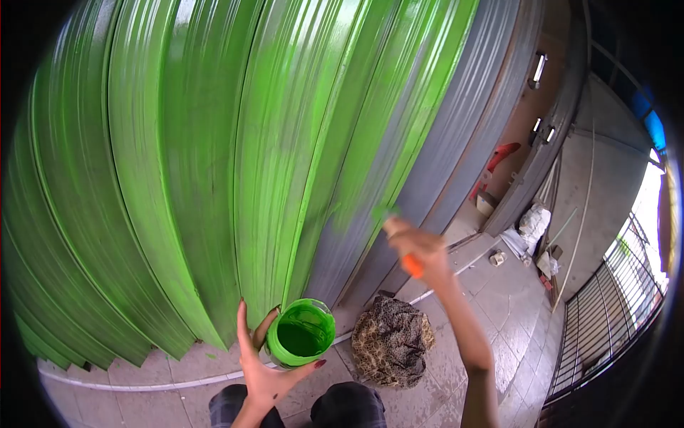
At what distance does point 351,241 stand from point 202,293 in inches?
12.27

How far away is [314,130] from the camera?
0.757 feet

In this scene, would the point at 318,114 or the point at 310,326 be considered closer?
the point at 318,114

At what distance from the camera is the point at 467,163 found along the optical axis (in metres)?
0.518

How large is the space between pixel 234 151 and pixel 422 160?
365 mm

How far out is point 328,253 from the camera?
1.607ft

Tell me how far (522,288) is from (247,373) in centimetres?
179.6

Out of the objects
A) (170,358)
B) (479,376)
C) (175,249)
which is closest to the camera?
(175,249)

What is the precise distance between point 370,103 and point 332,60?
12.8 centimetres

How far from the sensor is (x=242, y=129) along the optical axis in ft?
0.763

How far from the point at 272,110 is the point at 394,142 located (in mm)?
198

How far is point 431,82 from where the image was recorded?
0.856ft

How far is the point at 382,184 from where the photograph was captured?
0.377 meters

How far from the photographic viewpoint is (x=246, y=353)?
0.215 metres

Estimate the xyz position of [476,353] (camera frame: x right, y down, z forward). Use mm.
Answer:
(236, 227, 274)

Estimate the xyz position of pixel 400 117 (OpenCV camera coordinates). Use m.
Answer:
(0.094, -0.161, 0.304)

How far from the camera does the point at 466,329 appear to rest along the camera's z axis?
0.295 metres

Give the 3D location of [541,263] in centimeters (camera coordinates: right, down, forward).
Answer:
(184.5, 38.0, 134.0)

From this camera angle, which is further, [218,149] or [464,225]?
[464,225]

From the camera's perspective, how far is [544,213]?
4.457 feet

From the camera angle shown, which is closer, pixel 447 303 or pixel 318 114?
pixel 318 114

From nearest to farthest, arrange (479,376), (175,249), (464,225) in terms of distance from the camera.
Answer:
(175,249), (479,376), (464,225)

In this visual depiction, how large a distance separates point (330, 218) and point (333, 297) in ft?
0.898
